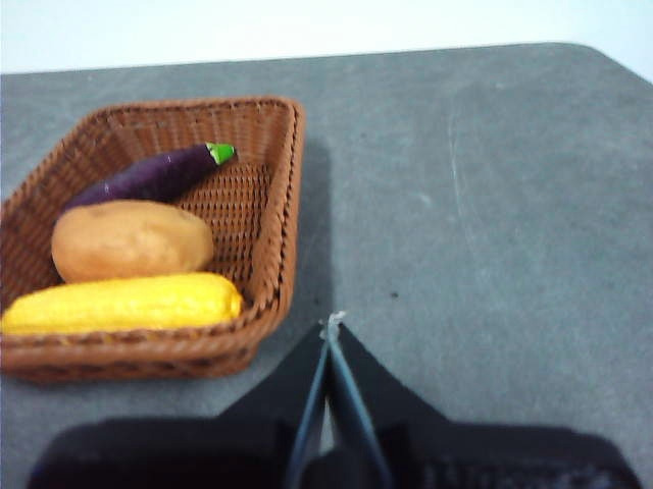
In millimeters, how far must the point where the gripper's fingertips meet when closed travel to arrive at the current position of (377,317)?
170

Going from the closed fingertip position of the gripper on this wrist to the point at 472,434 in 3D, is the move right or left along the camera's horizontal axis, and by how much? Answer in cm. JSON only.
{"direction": "right", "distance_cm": 1.7}

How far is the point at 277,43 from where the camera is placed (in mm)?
691

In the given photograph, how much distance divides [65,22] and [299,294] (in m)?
0.60

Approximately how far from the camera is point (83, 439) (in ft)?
0.18

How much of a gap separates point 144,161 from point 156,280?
14.3 centimetres

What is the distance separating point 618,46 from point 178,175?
721 millimetres

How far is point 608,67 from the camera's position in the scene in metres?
0.62

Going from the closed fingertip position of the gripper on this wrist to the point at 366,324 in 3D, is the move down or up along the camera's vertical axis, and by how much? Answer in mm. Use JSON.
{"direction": "down", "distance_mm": 27}

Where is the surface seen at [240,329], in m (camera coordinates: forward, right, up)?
(0.211, -0.043, -0.040)

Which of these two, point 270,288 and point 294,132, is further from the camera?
point 294,132

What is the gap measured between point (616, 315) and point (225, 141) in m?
0.34

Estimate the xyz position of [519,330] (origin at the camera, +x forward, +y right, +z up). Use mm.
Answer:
(288, 116, -55)

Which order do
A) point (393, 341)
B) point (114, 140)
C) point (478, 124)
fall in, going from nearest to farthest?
point (393, 341) < point (114, 140) < point (478, 124)

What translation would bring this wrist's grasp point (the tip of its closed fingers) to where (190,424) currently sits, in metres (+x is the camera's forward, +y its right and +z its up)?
(-0.077, -0.018, 0.004)

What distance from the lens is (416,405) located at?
0.09 metres

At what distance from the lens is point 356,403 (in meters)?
0.09

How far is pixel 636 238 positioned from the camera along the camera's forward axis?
1.147 ft

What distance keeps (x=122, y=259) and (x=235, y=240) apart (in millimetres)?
98

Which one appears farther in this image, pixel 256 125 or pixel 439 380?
pixel 256 125

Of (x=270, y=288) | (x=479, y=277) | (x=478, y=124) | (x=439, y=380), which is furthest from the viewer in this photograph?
(x=478, y=124)

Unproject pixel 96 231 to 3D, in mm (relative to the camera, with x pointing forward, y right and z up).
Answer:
(264, -136, 6)

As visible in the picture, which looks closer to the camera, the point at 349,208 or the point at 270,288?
the point at 270,288

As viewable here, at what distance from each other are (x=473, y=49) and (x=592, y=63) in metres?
0.17

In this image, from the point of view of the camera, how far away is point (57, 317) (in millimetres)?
240

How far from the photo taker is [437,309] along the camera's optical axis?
304 millimetres

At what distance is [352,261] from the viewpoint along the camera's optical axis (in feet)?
1.12
